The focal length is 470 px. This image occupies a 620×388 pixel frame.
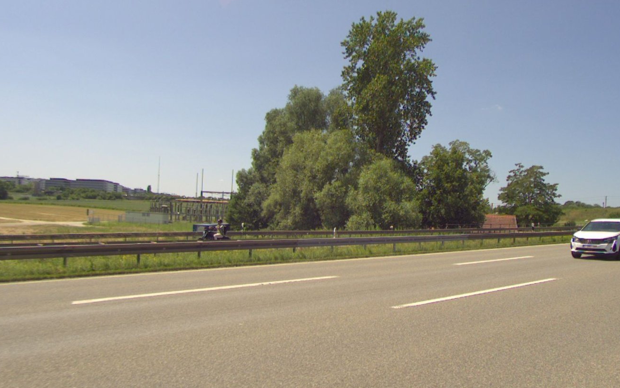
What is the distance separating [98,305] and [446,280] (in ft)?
25.7

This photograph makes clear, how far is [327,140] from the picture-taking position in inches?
2279

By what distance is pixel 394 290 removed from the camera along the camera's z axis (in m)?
10.0

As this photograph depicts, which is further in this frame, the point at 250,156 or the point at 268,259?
the point at 250,156

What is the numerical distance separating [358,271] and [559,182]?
72.9 m

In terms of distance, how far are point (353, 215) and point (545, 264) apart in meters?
33.4

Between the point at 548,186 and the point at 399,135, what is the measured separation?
32169 millimetres

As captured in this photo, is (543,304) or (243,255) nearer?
(543,304)

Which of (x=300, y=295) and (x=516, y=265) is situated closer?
(x=300, y=295)

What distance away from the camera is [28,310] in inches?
296

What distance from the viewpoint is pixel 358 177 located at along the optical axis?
55.9m

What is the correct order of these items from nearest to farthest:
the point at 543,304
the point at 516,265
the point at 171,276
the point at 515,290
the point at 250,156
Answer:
the point at 543,304 < the point at 515,290 < the point at 171,276 < the point at 516,265 < the point at 250,156

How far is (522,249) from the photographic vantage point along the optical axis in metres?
23.8

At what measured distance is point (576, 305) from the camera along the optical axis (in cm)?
812

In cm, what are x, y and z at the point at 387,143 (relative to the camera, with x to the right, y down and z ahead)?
(991, -625, 6085)

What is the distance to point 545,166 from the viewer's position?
77909mm

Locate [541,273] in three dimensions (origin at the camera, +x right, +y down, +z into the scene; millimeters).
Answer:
(6525, 2158, 13245)

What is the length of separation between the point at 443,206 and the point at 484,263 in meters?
48.3

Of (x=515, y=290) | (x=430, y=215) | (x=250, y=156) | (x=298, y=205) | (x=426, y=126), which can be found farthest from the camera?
(x=250, y=156)

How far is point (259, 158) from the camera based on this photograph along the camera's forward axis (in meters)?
73.4

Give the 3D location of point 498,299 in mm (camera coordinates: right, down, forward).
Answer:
(3568, 1905, 8821)

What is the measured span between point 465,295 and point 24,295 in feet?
28.3

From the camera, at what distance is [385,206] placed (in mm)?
49430
